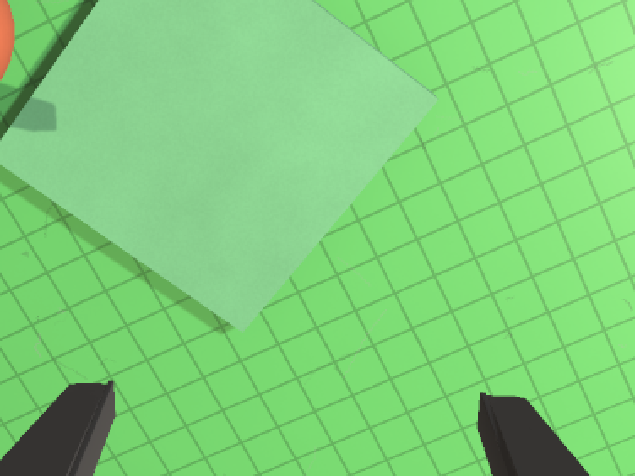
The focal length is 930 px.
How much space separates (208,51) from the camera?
230 mm

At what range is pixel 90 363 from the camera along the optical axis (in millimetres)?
266

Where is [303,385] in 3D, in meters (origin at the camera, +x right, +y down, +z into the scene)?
(-0.004, 0.042, 0.271)

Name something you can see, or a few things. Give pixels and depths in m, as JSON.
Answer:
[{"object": "tile", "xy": [211, 117], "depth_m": 0.236}]

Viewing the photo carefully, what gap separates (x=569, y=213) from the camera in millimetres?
255

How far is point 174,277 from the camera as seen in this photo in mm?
252

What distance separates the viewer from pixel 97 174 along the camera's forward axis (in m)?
0.240

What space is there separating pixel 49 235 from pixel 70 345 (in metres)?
0.033

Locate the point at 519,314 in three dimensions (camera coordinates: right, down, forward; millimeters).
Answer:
(56, 21, 265)

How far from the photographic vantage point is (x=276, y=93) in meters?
0.235

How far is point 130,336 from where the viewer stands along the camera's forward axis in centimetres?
26.4

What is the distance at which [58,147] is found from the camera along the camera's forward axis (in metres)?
0.237
